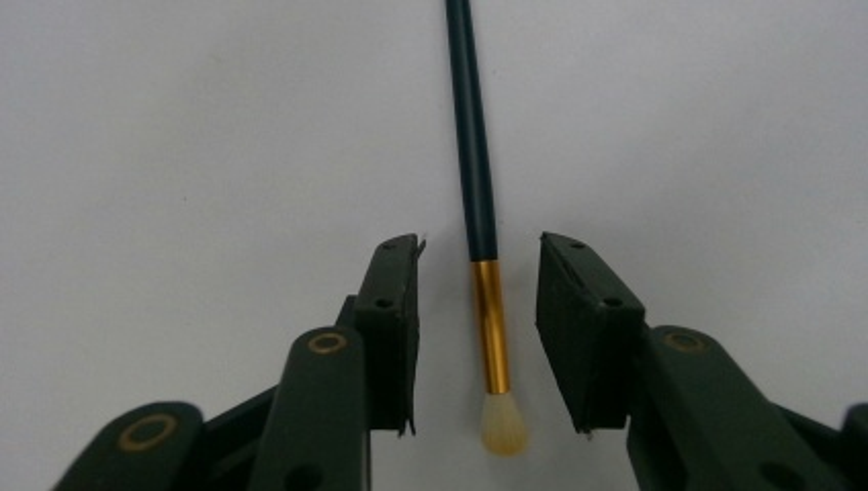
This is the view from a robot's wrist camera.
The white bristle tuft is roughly 0.4 inches across.
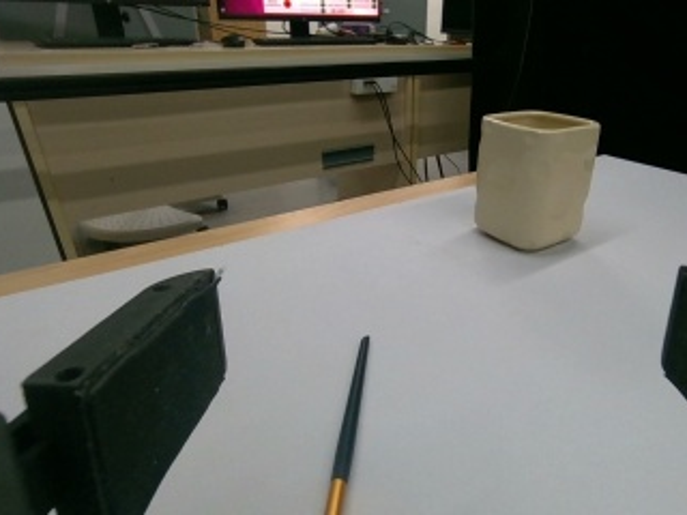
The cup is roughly 3.8 inches across.
